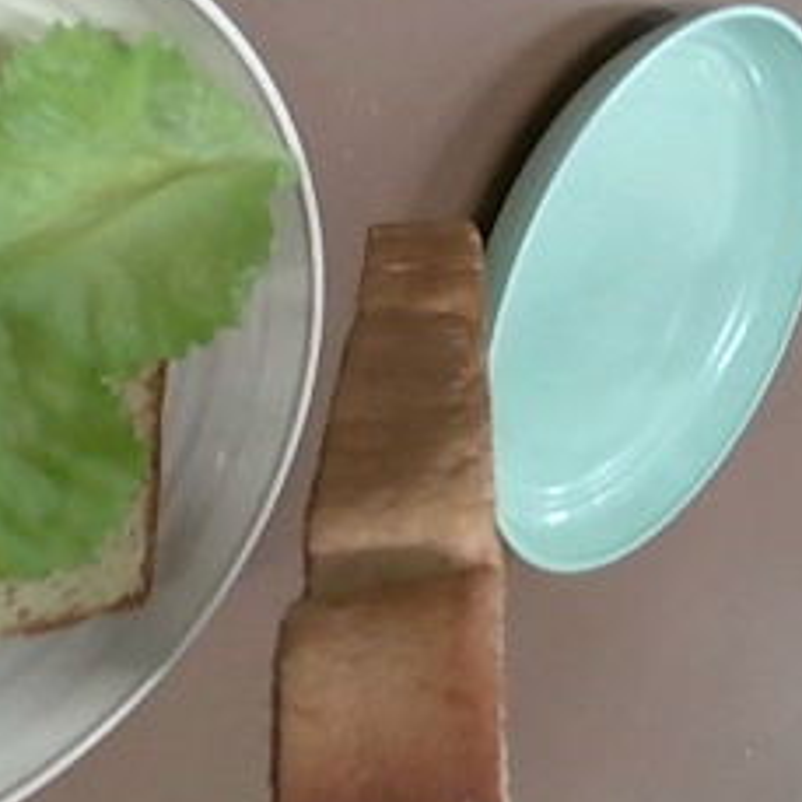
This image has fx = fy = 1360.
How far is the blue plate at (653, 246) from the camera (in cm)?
46.2
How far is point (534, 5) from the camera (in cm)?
39.4
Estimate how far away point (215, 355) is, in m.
0.331
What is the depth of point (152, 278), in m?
0.270
